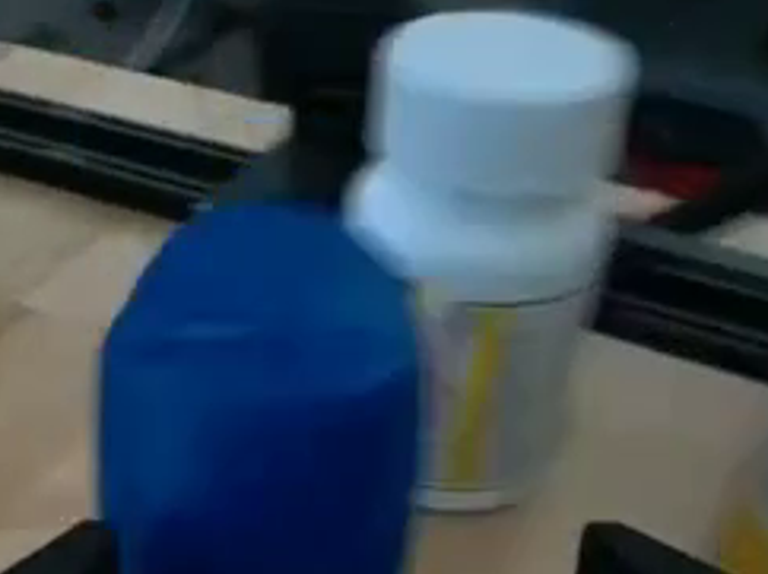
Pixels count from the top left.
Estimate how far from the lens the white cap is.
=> about 7 inches
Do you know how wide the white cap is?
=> about 2 inches
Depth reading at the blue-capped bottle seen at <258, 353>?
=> about 4 inches
